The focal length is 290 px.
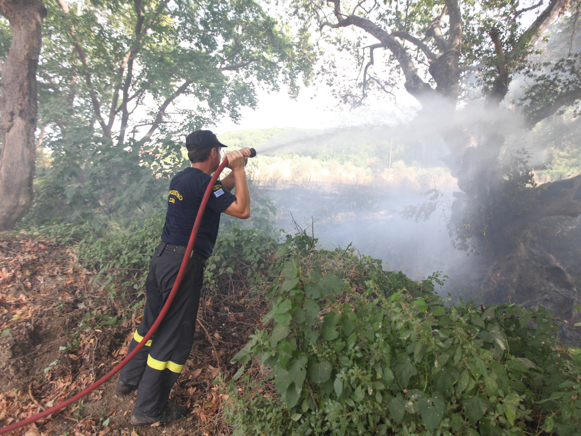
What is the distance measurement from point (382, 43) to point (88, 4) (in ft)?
32.5

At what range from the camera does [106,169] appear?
23.1 feet

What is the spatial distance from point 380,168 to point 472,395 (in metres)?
14.1

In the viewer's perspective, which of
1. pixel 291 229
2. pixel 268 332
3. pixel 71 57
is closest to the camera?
pixel 268 332

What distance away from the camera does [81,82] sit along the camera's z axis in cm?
1049

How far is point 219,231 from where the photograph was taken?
640 centimetres

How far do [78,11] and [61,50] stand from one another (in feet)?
4.80

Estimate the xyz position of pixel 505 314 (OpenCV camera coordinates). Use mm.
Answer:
(1851, 826, 2341)

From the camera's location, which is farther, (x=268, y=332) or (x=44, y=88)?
(x=44, y=88)

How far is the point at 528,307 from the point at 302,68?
11.5 metres

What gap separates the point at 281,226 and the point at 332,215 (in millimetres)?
2443

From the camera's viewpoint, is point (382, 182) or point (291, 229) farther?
point (382, 182)

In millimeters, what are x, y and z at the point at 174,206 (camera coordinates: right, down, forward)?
(-1076, -107, 2754)

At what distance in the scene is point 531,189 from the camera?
7761 mm

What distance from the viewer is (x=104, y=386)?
9.46 feet

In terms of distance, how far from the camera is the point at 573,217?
7.55m

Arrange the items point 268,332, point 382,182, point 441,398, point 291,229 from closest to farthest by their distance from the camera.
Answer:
point 441,398
point 268,332
point 291,229
point 382,182

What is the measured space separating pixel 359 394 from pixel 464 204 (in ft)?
31.9

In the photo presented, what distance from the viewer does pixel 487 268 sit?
8.70m

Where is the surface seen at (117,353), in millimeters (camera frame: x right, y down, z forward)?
(-1933, 1531, 3341)

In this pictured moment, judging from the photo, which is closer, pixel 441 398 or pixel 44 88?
pixel 441 398

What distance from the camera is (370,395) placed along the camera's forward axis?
171cm

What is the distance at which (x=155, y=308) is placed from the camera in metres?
2.72
